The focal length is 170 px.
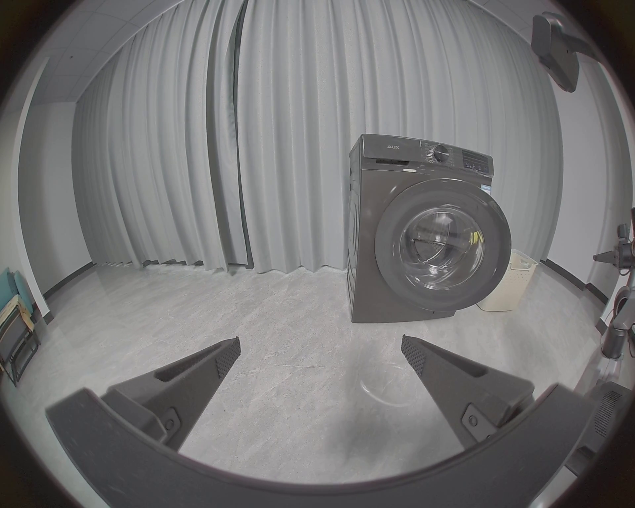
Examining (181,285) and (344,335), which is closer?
(344,335)

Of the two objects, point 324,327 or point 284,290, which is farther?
point 284,290

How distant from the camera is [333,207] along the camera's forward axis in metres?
1.166

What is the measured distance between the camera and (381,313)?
2.599ft

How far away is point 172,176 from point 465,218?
6.282 feet

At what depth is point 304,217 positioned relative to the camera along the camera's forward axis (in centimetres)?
119.3

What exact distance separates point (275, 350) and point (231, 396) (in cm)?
27.6

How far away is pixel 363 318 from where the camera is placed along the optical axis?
0.813 metres

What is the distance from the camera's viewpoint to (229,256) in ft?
4.505

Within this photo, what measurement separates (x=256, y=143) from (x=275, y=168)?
0.238 meters

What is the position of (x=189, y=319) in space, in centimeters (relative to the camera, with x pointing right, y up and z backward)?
(-77.5, -40.1, -86.0)

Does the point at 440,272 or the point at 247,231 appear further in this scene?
the point at 247,231

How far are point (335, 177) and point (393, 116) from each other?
22.83 inches

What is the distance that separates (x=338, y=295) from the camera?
1.086m

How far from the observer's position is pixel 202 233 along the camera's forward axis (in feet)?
3.778

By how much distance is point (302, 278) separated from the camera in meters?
1.304

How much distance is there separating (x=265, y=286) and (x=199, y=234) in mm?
645

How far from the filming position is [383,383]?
0.535 m

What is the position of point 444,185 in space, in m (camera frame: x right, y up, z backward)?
(0.493, 0.262, -0.537)

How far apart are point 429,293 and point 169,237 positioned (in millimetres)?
2027

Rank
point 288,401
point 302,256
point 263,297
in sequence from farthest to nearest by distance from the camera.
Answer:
point 302,256, point 263,297, point 288,401

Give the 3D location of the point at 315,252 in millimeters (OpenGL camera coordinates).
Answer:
(-9, 13, -1298)

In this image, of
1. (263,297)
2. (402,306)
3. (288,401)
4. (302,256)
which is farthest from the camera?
(302,256)
